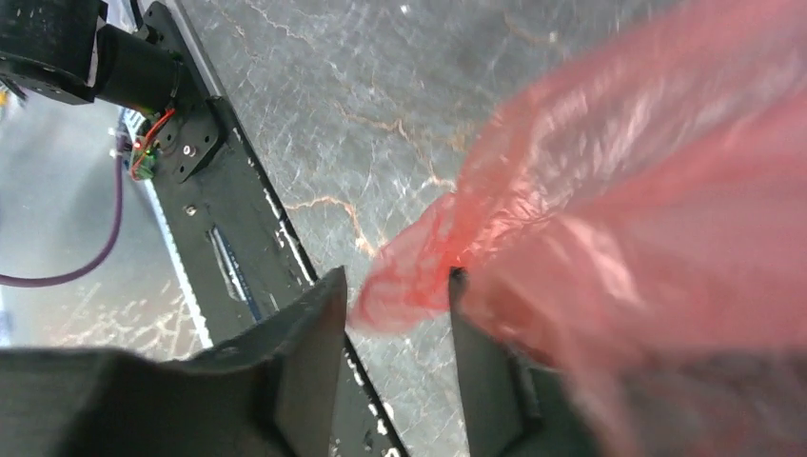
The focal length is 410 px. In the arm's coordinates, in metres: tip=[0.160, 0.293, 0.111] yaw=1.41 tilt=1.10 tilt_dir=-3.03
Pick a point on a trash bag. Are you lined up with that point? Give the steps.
Trash bag: at (620, 221)
Spot straight below the gripper: (478, 280)
Offset right in the image ≈ 0.075 m
Offset up in the image ≈ 0.027 m
Image right, in the arm's axes = (cos(yaw), sin(yaw)) = (cos(1.41), sin(1.41)) = (0.160, 0.987)
Image up, in the arm's axes = (-sin(yaw), cos(yaw)) = (-0.987, 0.160)
Move = offset right * image right + offset up * image up = 0.075 * (0.160, 0.987) + 0.027 * (-0.987, 0.160) = (-0.015, 0.078) m
Target = tip + move = (0.160, 0.293) + (-0.015, 0.078) = (0.145, 0.371) m
Length of the move = sqrt((-0.015)^2 + 0.078^2) = 0.079 m
Lined up (within 0.02 m)? 0.079 >= 0.02, so no
